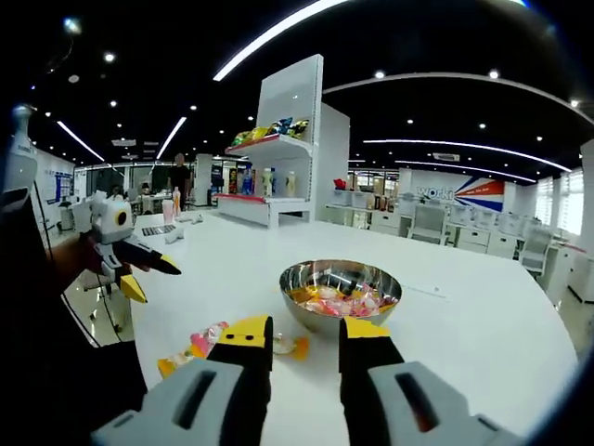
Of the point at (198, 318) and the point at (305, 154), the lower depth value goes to the point at (198, 318).
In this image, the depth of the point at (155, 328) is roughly 23cm.
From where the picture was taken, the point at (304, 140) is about 126cm away.
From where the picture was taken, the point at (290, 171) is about 135cm away.
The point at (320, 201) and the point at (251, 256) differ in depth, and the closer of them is the point at (251, 256).
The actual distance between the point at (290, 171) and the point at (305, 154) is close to 17cm.
